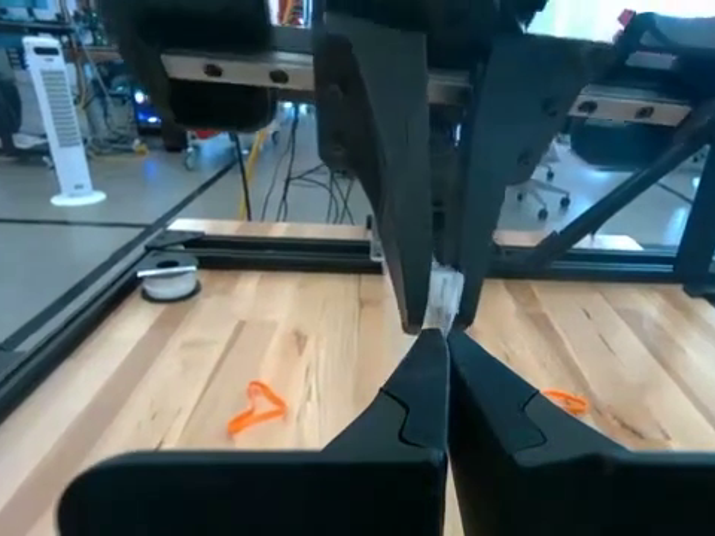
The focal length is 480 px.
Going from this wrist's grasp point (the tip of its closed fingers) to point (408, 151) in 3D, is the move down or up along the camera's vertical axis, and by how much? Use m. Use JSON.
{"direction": "up", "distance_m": 0.051}

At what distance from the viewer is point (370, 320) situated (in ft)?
1.782

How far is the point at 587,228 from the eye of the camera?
1.990 feet

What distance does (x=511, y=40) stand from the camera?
0.128 m

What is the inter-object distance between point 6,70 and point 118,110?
36.25 inches

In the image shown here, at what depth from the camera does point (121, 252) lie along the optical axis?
2.589 meters

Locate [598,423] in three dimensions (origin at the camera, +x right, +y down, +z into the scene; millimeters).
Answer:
(206, 133, 392)

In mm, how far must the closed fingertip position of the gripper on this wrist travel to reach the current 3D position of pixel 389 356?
379

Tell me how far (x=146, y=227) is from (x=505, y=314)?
277.5 centimetres

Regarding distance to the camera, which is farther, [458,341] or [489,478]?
[458,341]

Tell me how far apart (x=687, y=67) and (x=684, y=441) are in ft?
1.133

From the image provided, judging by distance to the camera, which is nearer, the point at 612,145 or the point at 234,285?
the point at 612,145

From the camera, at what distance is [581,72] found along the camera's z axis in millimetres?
130

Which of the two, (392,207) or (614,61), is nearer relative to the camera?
(392,207)

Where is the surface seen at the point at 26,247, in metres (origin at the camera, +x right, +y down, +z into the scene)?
(-1.696, -0.103, 2.631)

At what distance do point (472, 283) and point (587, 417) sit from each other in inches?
13.80

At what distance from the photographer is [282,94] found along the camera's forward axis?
0.547ft

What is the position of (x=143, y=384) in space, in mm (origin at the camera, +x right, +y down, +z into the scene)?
(-188, 104, 443)

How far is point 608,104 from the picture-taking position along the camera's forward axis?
0.501 ft

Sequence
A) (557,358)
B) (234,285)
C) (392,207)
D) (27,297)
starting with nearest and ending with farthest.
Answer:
(392,207) → (557,358) → (234,285) → (27,297)

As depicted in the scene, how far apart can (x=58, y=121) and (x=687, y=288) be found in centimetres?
345.2

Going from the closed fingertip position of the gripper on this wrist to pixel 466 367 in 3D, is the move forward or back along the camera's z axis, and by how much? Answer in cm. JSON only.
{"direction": "back", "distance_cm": 2.5}

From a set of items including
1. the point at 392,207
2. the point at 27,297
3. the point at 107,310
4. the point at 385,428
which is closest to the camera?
the point at 385,428

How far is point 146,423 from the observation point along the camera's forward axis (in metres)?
0.400

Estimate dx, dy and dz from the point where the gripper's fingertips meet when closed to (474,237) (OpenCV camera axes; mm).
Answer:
(10, -28, 15)

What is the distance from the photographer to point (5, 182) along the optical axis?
3.670m

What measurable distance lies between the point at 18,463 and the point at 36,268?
241.0 centimetres
